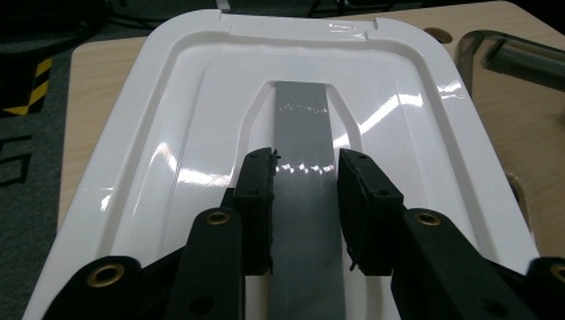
Query: Depth of the spot at (36, 40) from the viewer? Report lengths in m.
Result: The depth is 1.30 m.
Query: Is the separation between the spot at (141, 34) and the camera under 1 m? Answer yes or no.
Result: no
Query: How much depth separates the spot at (523, 32) from the spot at (117, 31)? Report lengths in m.
Result: Depth difference is 0.94 m.
